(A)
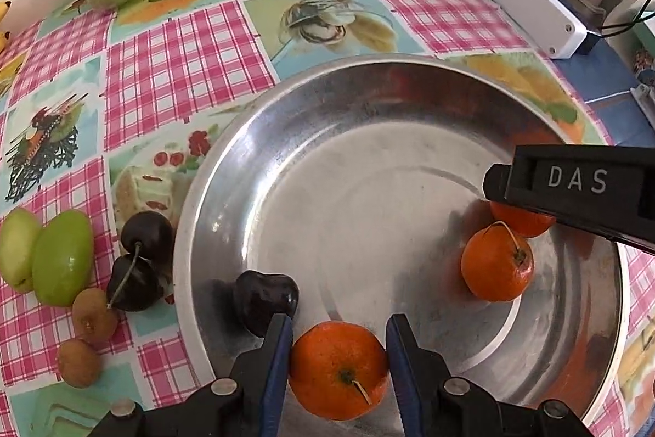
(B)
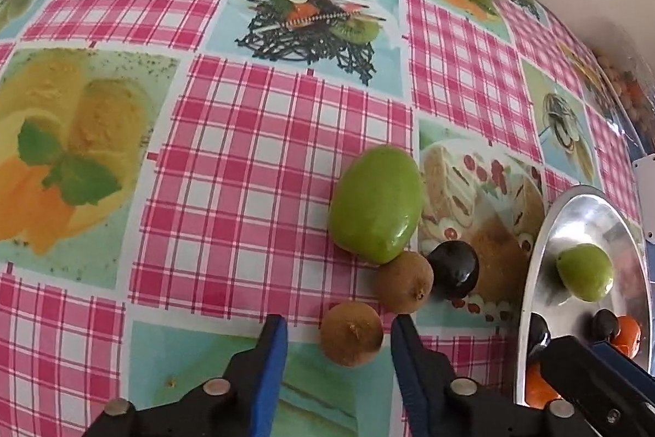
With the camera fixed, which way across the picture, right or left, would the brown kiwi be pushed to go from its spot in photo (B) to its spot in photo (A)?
left

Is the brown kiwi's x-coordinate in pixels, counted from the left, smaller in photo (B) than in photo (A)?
no

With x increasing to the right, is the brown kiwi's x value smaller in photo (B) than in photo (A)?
no

